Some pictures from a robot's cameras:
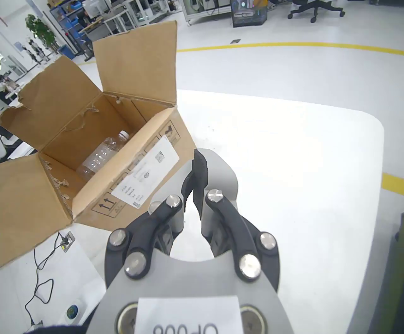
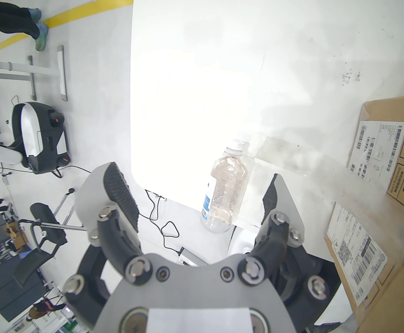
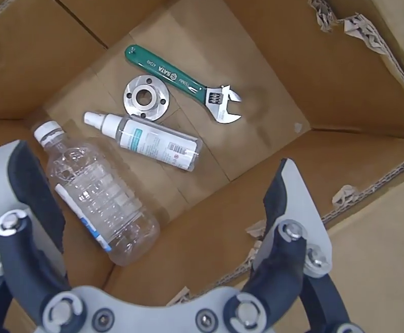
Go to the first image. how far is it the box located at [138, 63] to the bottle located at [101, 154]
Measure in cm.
27.7

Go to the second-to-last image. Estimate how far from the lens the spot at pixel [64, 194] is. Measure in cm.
181.2

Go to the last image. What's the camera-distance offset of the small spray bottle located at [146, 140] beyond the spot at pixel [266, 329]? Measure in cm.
20.1

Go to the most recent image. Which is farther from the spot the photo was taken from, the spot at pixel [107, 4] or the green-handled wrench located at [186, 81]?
green-handled wrench located at [186, 81]

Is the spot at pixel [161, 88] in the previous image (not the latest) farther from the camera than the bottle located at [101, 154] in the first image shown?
No

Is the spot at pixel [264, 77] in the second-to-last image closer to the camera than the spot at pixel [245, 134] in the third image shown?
Yes

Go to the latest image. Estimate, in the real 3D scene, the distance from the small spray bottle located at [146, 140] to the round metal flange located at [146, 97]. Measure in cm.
6.4

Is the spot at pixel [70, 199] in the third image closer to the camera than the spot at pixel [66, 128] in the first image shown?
Yes

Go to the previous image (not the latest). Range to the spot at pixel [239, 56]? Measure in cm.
24.5

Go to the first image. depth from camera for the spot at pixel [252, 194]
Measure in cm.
30.1

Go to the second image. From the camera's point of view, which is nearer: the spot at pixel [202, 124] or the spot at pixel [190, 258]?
spot at pixel [202, 124]

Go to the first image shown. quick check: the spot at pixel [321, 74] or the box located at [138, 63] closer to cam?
box located at [138, 63]

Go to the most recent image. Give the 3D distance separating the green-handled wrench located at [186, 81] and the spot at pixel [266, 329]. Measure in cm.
26.1

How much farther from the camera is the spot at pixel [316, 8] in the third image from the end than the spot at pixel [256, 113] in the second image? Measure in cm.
144.5

